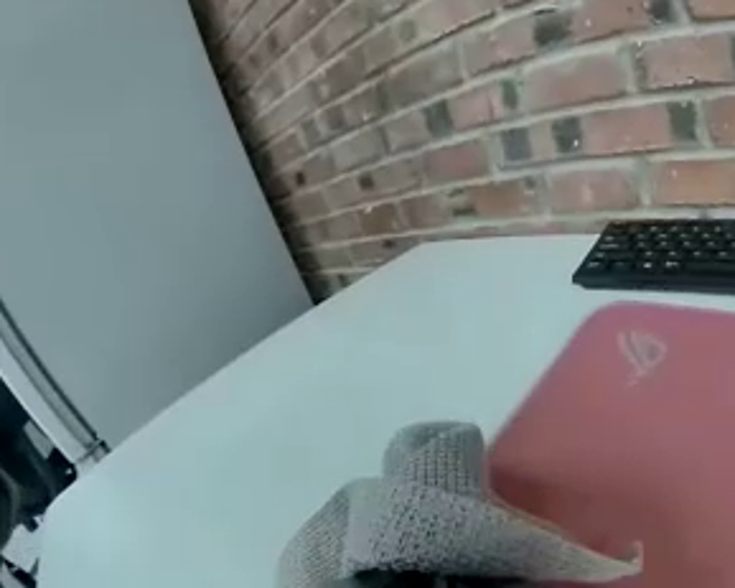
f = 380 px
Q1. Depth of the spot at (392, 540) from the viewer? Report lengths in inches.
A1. The spot at (392, 540) sits about 3.5in away.

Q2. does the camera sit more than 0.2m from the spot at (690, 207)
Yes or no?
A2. yes

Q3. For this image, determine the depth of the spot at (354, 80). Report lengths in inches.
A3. Roughly 22.2in.

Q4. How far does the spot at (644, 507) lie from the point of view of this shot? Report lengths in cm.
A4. Its depth is about 10.5cm.

